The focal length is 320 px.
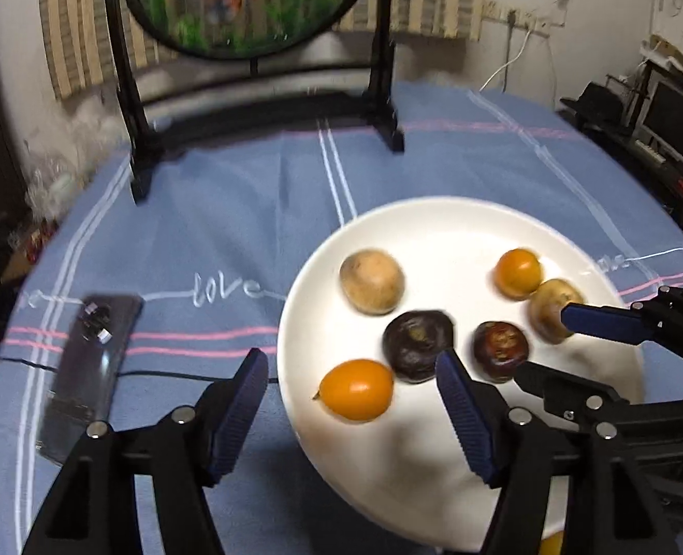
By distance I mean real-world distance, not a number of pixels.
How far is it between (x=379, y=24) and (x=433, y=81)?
2.548 feet

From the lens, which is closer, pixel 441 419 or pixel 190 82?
pixel 441 419

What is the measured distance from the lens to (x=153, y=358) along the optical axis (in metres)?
0.20

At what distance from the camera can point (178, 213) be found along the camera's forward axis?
30.1 centimetres

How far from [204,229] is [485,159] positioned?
34.2 centimetres

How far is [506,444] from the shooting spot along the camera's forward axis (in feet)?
0.22

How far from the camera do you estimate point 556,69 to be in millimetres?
868

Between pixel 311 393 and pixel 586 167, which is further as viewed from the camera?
pixel 586 167

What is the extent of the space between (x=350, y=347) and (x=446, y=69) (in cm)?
110.4

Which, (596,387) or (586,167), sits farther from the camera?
(586,167)

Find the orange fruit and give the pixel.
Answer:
[357,390]

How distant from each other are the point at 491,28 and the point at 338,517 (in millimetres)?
1309

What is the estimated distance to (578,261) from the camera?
21.3 centimetres

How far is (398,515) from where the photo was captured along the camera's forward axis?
118mm

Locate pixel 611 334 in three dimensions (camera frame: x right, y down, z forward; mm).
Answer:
(145, 32, 124)

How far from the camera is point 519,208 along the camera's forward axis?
0.30m

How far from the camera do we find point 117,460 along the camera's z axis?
57 millimetres

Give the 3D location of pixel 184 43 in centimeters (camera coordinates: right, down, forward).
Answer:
(-19.2, -27.8, 26.9)
